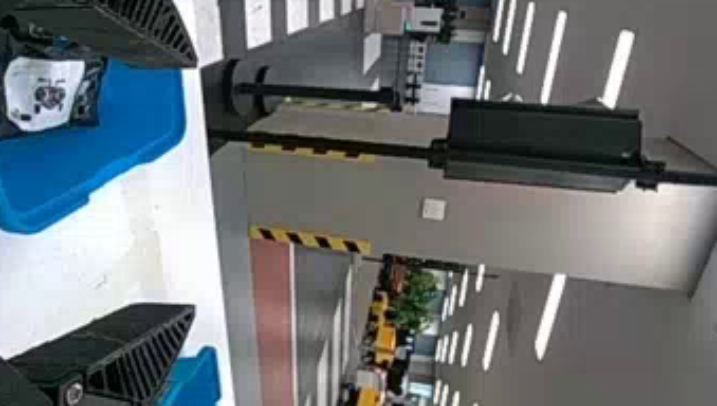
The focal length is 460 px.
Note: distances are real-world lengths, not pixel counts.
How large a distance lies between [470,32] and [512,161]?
1137.5cm

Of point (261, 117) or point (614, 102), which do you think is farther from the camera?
point (614, 102)

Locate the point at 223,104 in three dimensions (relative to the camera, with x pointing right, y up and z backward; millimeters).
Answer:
(-739, 540, -2480)

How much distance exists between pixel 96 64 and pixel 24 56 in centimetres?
6.5

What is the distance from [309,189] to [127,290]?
223.4 cm

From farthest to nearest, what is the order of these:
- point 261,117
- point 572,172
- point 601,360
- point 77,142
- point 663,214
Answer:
1. point 601,360
2. point 261,117
3. point 663,214
4. point 572,172
5. point 77,142

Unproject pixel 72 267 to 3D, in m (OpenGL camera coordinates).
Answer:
(-0.292, -0.066, -0.468)

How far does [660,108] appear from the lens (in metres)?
3.240

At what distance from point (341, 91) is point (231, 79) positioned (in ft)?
1.968

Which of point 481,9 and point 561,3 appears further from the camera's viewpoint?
point 481,9

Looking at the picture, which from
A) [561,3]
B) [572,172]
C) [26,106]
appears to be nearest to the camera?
[26,106]

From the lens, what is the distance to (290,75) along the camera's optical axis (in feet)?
11.560

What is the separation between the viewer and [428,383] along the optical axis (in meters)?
12.437

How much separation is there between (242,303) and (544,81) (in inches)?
207.90

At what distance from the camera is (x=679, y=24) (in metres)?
3.115

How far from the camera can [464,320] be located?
435.90 inches

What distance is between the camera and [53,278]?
44.6 centimetres

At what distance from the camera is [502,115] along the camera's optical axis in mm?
1765

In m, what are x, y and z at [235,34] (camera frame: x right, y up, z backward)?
(-0.676, 0.931, -2.487)

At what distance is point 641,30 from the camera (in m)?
3.693

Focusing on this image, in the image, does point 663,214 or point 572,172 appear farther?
point 663,214

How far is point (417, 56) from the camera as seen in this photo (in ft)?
38.845

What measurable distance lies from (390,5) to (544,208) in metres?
5.599
